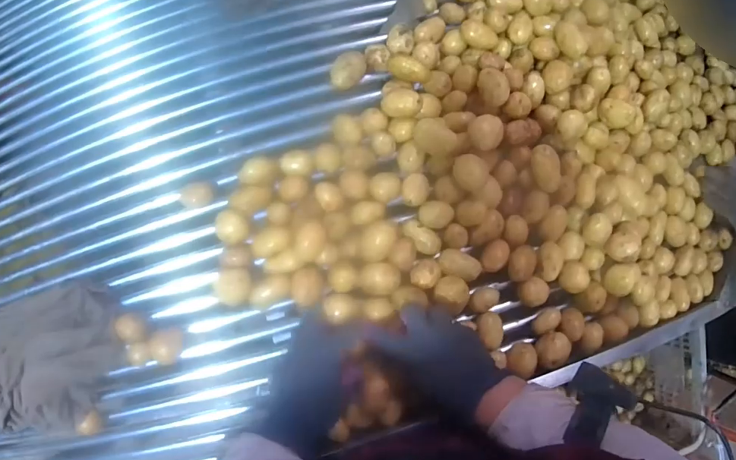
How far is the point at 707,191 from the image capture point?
58.6cm

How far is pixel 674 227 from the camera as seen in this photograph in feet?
1.899

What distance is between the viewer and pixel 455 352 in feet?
1.427

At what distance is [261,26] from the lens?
59.8 centimetres

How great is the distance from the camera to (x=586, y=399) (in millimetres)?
385

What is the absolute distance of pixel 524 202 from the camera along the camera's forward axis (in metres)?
0.563

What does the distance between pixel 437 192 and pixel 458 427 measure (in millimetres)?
275

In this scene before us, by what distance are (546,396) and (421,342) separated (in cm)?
13.6

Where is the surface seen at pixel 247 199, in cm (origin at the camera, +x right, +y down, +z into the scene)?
(-14.3, -3.8, 54.1)

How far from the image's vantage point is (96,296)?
0.514 meters

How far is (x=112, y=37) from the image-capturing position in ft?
1.915

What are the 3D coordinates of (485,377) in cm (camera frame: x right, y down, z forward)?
(11.3, 13.9, 42.1)

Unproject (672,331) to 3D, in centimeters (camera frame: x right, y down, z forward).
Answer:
(42.4, 13.2, 53.4)

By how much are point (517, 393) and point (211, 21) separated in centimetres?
61.5

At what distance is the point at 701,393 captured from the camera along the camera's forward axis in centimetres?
77.0

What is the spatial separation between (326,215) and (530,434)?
324mm
